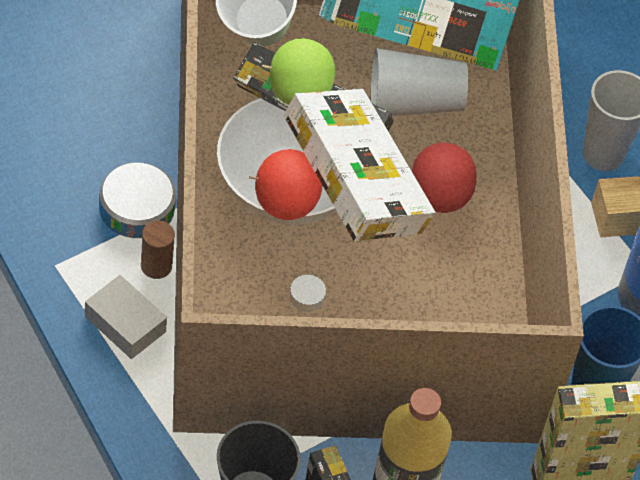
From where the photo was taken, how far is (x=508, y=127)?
2.83 meters

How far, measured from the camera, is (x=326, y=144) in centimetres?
257.2

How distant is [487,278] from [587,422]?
0.32 m

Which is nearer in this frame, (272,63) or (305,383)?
(305,383)

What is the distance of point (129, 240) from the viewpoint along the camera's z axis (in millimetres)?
2694

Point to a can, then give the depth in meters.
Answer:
(136,198), 2.684 meters

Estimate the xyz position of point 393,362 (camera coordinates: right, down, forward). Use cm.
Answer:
(7.4, 12.4, 245.2)

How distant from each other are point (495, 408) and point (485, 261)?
240mm

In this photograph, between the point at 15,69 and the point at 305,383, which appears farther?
the point at 15,69

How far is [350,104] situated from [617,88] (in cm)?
33.6

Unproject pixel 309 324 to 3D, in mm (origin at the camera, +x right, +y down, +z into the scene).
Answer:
(-10, 83, 2394)

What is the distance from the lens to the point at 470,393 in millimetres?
2506

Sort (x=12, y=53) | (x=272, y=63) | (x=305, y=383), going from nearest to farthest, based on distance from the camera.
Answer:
(x=305, y=383), (x=272, y=63), (x=12, y=53)

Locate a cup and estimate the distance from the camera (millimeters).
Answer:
[608,347], 2618 millimeters

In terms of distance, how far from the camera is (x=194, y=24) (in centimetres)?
259.2

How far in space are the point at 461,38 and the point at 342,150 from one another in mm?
226

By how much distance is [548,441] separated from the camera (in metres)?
2.49

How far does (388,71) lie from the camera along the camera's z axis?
2759mm

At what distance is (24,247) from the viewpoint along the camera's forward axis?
105.41 inches
